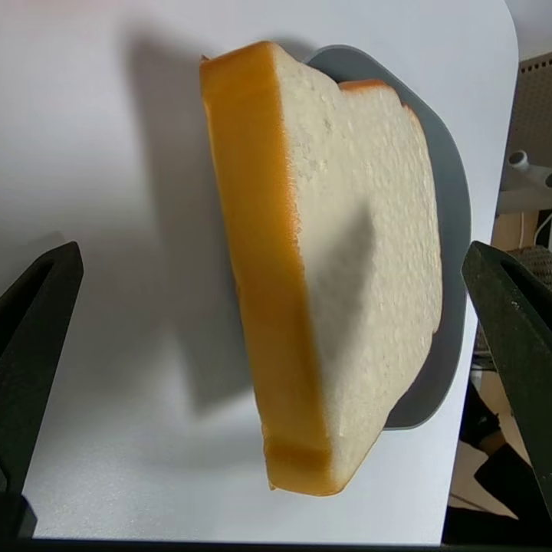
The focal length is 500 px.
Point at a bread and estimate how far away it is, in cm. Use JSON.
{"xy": [369, 253], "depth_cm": 14.6}
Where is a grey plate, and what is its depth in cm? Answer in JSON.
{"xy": [458, 200], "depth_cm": 24.1}
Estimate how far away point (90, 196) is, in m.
0.14
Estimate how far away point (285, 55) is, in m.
0.11
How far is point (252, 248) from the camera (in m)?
0.12
